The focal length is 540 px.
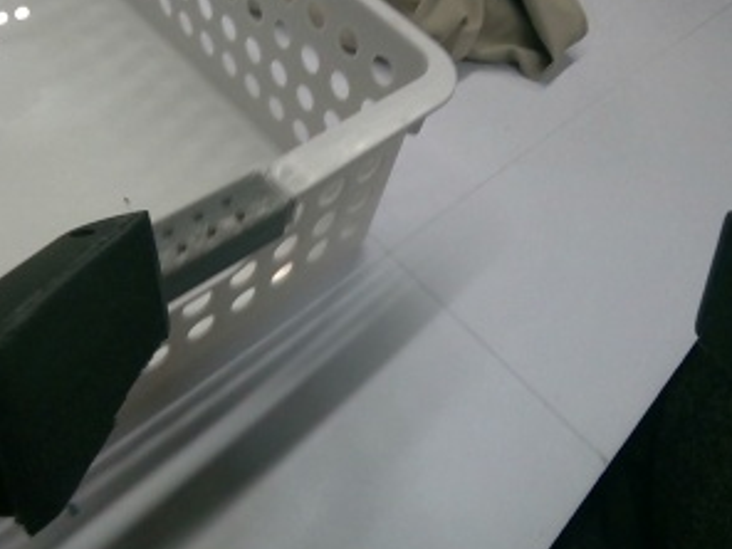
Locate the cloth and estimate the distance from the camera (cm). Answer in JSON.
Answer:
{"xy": [493, 21], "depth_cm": 27.7}

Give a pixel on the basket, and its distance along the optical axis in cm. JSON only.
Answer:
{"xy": [283, 105], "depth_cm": 20.2}

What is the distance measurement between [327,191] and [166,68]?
0.435 feet

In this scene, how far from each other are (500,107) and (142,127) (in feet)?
0.53

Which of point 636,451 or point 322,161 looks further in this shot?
point 636,451

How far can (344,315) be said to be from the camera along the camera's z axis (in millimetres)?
190

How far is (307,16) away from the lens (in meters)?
0.17

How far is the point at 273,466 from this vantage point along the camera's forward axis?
0.527 feet

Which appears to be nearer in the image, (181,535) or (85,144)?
(181,535)

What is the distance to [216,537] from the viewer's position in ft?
0.49

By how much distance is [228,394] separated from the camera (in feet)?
0.56

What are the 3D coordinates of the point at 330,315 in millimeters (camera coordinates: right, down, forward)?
(-12, 14, 189)

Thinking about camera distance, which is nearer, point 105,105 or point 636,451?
point 105,105

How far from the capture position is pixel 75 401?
6.8cm

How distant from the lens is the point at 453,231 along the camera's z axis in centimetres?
21.6

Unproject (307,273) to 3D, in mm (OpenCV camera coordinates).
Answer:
(-19, 0, 182)

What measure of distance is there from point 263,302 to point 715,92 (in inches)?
11.66

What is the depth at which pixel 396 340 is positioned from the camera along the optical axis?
0.19 m

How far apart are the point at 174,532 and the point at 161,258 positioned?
0.10 m
